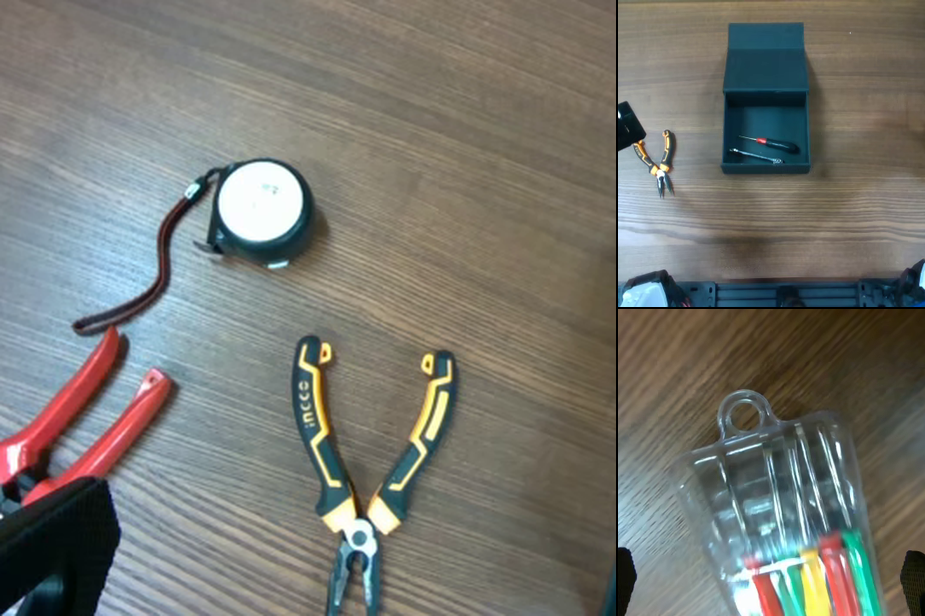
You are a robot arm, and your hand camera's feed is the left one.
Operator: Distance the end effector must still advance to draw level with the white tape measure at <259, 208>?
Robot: Estimated 22 cm.
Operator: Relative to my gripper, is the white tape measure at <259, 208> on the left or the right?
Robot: Left.
